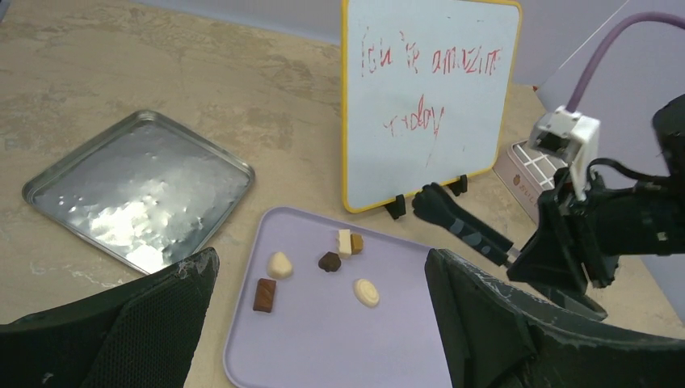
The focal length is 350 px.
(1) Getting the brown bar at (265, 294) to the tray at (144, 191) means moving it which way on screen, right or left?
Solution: Left.
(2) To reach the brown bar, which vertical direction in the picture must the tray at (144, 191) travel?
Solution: Down.
